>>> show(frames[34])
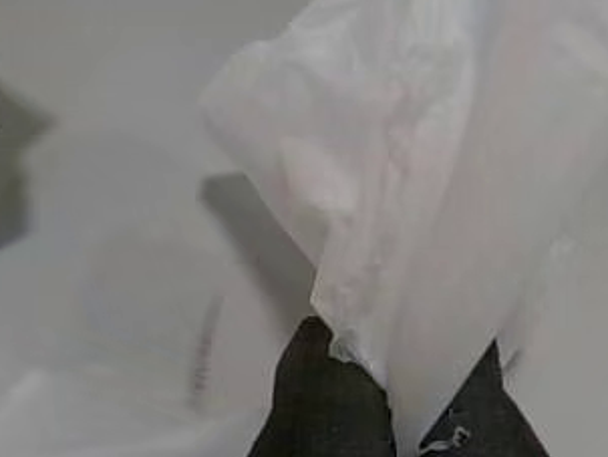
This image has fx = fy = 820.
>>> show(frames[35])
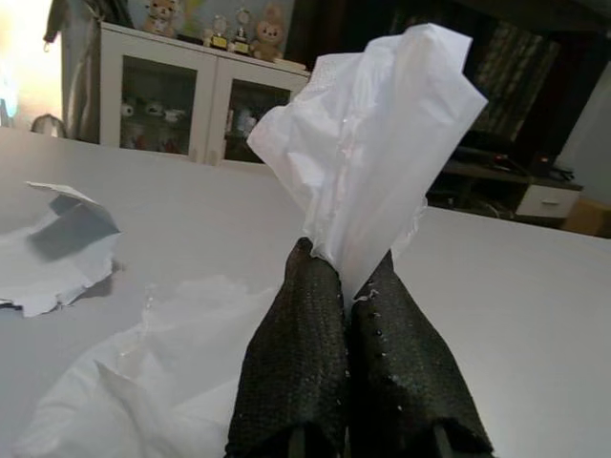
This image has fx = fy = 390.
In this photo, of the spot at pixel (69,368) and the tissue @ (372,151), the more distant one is the spot at pixel (69,368).
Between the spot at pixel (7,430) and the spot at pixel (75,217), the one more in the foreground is the spot at pixel (7,430).
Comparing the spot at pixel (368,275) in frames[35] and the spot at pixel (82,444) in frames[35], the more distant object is the spot at pixel (82,444) in frames[35].
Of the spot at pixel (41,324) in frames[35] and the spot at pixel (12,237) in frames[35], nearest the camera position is the spot at pixel (41,324) in frames[35].
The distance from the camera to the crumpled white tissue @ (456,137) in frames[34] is 8.1 cm.
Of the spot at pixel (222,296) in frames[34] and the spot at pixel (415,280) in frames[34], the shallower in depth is the spot at pixel (415,280) in frames[34].
